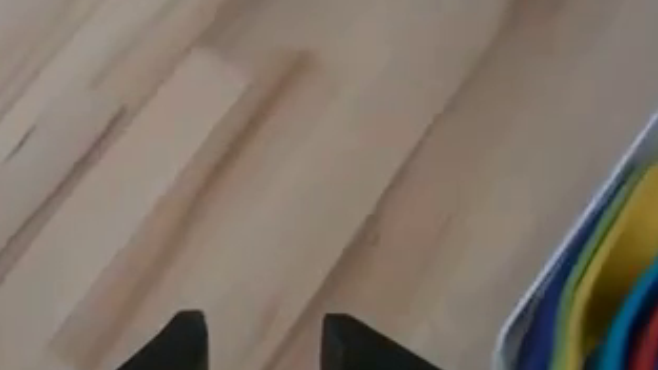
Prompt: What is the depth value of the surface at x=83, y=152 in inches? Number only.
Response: 14.0

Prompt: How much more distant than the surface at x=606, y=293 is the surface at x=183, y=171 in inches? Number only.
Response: 4.5

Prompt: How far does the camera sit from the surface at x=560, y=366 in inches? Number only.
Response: 8.0

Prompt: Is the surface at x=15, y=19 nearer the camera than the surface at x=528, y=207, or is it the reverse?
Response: surface at x=528, y=207

